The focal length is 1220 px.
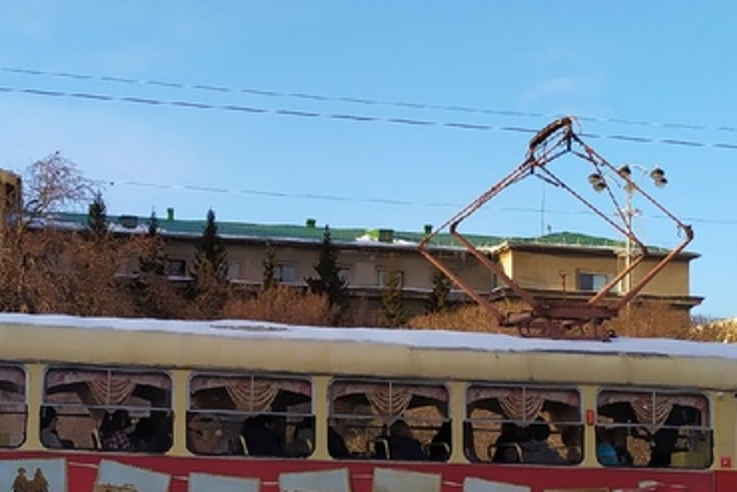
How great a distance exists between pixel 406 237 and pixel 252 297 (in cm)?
2133

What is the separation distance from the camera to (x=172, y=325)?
13.6 meters

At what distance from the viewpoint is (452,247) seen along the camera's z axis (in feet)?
246

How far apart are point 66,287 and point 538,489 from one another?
22.5 meters

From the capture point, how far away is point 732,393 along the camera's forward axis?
14.5 meters

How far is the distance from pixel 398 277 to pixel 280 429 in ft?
185

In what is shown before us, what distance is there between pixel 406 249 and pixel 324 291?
11649 millimetres

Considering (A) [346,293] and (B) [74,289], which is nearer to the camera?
(B) [74,289]

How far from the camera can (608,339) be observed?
1512cm

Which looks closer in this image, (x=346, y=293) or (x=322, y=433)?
(x=322, y=433)

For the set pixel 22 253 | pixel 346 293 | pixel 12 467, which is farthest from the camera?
pixel 346 293

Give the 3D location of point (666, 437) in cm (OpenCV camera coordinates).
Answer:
(343, 222, 1432)

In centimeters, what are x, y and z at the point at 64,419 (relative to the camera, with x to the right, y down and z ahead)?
(-328, 187, 1290)

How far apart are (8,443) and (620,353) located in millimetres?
7009

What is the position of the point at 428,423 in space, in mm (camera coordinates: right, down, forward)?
(673, 2003, 13785)

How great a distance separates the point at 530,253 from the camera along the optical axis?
7693 centimetres

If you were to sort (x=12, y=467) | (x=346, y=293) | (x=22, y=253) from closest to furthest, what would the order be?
(x=12, y=467) < (x=22, y=253) < (x=346, y=293)

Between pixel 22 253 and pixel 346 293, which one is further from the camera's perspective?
pixel 346 293

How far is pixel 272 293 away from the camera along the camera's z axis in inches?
1995

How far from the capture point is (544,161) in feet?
75.0

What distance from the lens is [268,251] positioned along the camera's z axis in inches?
2649

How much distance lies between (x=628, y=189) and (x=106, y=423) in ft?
59.0

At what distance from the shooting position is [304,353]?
1355 centimetres
